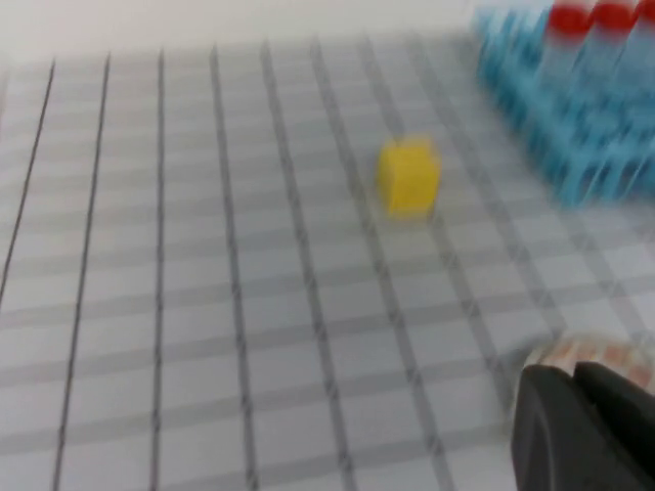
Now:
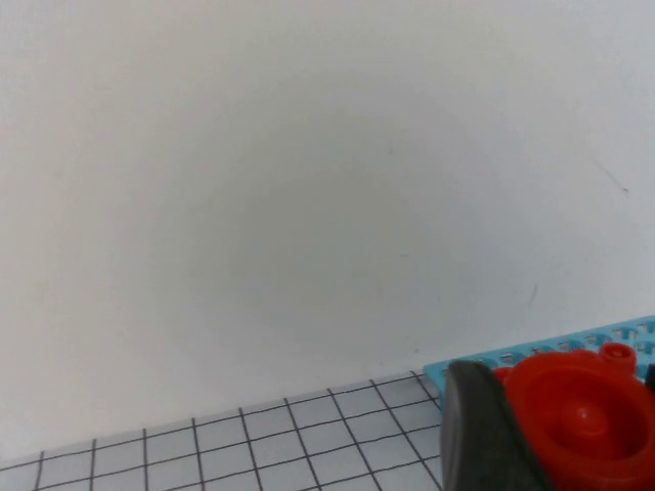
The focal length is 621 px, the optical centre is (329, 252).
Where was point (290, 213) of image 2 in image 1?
out of view
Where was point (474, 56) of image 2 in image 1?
out of view
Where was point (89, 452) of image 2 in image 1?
[105, 77]
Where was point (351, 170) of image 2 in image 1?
out of view
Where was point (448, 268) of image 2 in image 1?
out of view
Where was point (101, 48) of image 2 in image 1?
out of view
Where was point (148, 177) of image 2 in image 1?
out of view
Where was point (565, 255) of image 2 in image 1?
out of view
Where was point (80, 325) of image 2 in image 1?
out of view
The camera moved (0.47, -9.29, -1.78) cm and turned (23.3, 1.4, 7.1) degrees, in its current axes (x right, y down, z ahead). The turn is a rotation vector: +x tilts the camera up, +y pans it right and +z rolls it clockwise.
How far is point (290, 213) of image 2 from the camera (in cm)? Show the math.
In image 1: out of view, so can't triangulate
Estimated depth ≈ 60.9 cm
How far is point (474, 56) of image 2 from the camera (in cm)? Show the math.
In image 1: out of view, so can't triangulate
Estimated depth ≈ 59.3 cm
